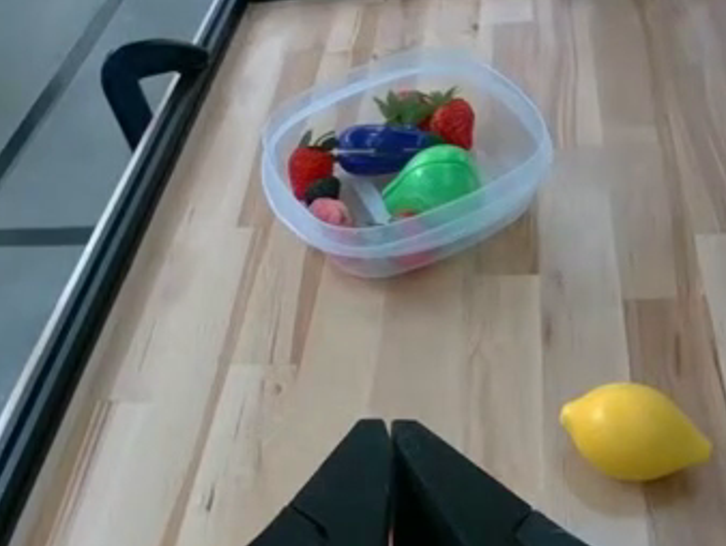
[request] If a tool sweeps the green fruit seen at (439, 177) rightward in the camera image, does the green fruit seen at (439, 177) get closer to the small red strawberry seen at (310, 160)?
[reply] no
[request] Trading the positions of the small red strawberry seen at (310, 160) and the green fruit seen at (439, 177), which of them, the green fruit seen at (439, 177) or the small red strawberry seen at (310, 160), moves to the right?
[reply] the small red strawberry
